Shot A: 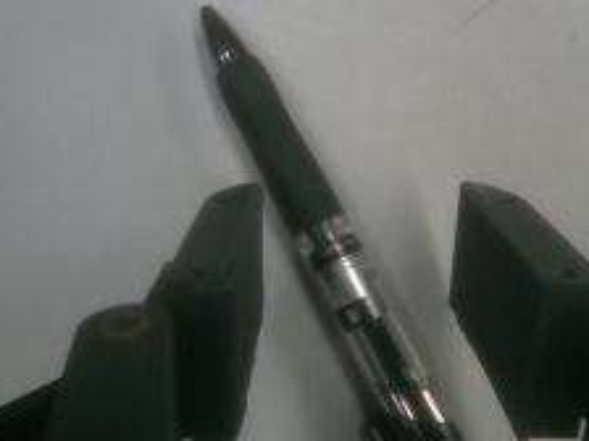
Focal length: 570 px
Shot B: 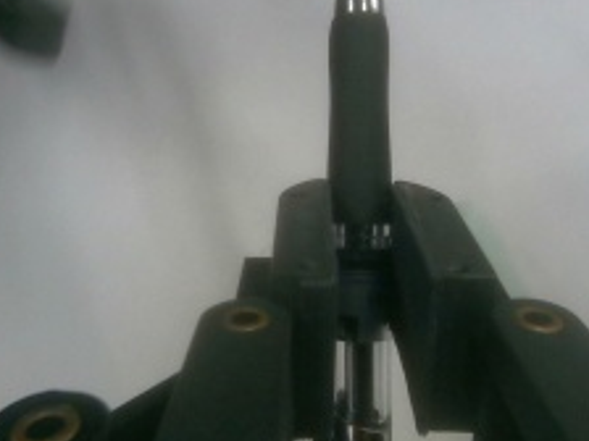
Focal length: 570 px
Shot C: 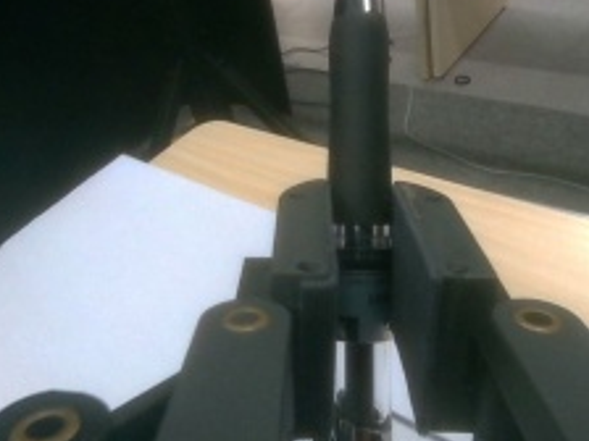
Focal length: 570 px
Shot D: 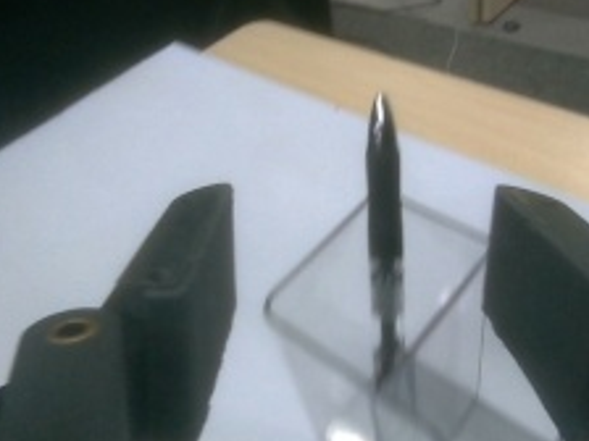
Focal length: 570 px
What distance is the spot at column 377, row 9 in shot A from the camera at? 13.0 centimeters
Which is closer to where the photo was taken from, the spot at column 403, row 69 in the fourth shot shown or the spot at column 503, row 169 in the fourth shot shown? the spot at column 503, row 169 in the fourth shot shown
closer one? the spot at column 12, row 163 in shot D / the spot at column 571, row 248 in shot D the spot at column 571, row 248 in shot D
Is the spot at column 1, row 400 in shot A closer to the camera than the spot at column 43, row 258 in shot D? yes
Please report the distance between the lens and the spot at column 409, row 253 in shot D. 19.5 centimeters
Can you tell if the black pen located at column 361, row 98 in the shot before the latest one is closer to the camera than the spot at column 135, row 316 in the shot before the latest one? yes
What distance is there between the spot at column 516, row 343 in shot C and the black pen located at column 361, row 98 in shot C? 4.1 centimeters
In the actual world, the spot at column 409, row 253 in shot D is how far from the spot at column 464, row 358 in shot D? 4.3 centimeters
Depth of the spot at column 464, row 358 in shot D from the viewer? 20.2 centimeters
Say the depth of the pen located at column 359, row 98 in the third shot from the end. 8.6 centimeters
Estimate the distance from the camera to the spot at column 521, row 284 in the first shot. 7.3 centimeters
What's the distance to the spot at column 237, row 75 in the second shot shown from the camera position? 24.8 centimeters
